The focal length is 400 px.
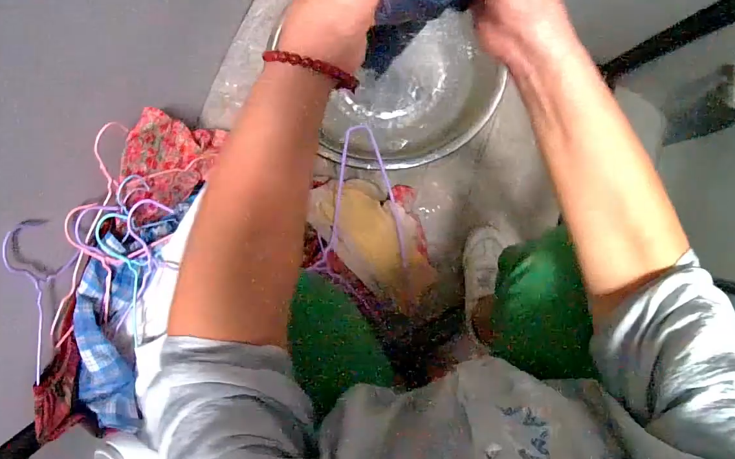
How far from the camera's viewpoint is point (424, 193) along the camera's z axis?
2.340 feet

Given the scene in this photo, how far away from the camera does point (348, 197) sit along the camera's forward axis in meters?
0.658

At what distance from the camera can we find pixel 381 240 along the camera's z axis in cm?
65.0

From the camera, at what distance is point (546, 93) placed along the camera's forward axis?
0.210 metres

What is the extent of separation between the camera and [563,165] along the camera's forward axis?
0.744ft

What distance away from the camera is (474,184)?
722mm

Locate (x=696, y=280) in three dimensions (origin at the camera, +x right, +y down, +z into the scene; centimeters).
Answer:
(20.7, 2.6, 18.7)

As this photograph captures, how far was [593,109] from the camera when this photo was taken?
0.198m

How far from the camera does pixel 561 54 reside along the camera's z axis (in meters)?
0.190

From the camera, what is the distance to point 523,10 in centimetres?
18.2
